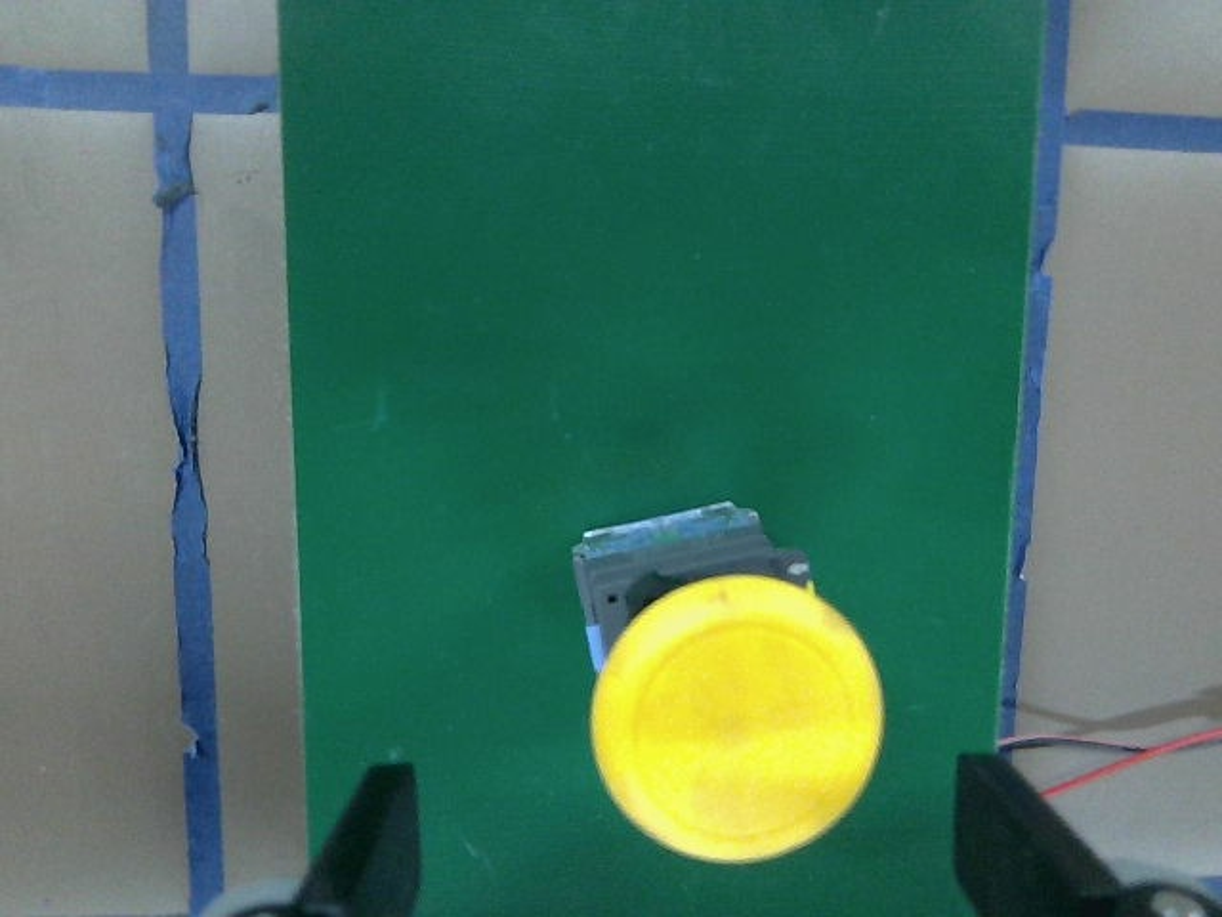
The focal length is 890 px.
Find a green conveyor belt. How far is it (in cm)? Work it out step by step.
Pixel: (652, 289)
Opposite edges: (296, 458), (1012, 458)
Size in the image = 1012 - 296 = 716 px
Actual size: about 14.5 cm
Distance from the camera = focal length * actual size / size in the image = 890 * 14.5 / 716 = 18.0 cm
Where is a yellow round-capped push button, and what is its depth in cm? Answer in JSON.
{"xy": [736, 717], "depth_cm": 12.8}
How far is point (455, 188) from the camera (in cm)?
17.2
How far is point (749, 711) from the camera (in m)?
0.128
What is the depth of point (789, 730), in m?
0.129
